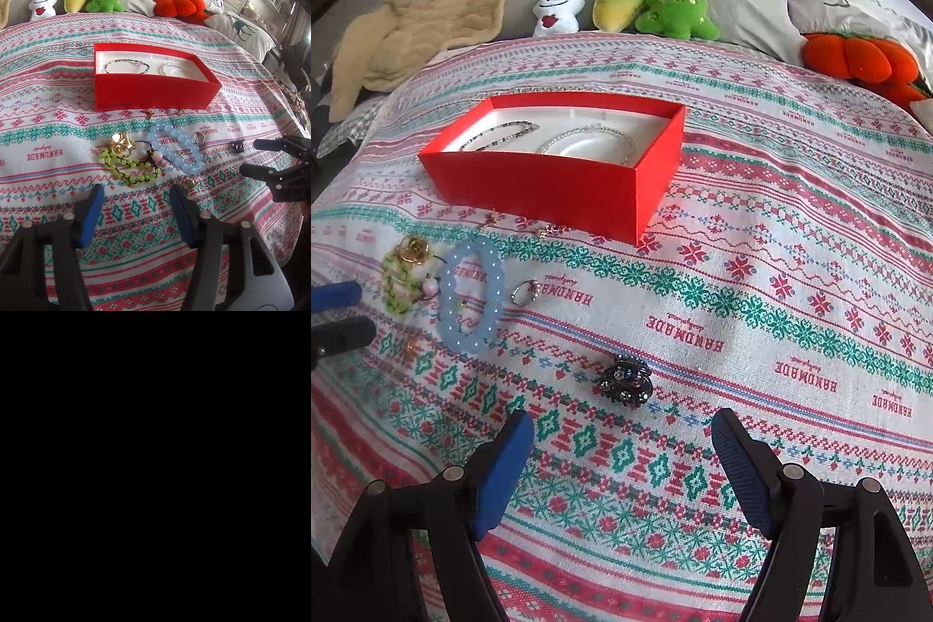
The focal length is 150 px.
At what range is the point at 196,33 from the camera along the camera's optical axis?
376 mm

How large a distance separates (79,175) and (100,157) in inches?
1.15

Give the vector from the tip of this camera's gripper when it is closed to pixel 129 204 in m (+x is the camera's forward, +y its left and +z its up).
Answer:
(0.001, 0.006, -0.015)

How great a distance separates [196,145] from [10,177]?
22.3cm

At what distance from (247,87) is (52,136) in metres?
0.494

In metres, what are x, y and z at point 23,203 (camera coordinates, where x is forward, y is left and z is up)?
(0.091, 0.122, -0.048)

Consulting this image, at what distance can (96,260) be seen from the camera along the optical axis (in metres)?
0.093

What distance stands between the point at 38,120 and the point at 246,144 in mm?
316

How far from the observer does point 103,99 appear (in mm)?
154

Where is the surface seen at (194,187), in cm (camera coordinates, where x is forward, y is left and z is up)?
(15.4, -4.3, -3.5)

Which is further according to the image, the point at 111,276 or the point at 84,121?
the point at 84,121

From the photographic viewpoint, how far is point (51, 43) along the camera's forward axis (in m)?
0.202

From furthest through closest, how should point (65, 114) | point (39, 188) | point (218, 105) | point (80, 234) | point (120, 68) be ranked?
point (218, 105) → point (120, 68) → point (65, 114) → point (39, 188) → point (80, 234)

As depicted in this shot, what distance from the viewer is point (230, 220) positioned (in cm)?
14.7

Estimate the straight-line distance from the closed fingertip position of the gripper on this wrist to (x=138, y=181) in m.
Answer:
0.015

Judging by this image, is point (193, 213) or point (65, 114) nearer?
point (193, 213)

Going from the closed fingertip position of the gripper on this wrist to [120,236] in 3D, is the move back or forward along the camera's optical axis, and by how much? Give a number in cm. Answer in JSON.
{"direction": "back", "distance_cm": 1.8}

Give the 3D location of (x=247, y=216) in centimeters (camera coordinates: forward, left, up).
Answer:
(14.7, -11.7, -7.5)

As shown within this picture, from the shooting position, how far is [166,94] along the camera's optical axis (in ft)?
0.587

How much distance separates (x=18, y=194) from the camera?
92mm

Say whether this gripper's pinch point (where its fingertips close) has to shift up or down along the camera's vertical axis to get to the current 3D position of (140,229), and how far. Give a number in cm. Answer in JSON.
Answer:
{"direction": "down", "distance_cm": 3.7}

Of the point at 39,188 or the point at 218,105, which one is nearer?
the point at 39,188

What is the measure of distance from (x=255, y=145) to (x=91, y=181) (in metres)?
0.255

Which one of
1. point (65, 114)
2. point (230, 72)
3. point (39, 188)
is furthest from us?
point (230, 72)

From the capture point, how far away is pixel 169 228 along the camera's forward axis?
0.129 metres

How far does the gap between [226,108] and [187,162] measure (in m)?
0.161

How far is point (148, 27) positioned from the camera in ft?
1.020
